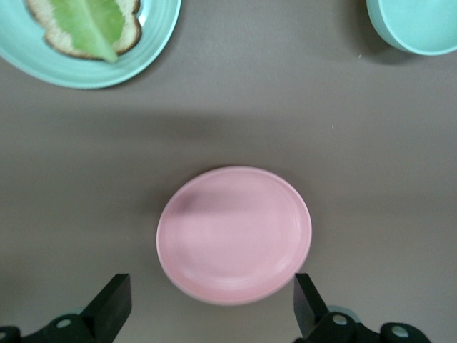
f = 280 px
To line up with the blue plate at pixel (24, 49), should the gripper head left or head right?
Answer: Left
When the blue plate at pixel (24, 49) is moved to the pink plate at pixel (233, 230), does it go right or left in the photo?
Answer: Right
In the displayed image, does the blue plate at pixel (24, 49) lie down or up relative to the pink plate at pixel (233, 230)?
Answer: Up
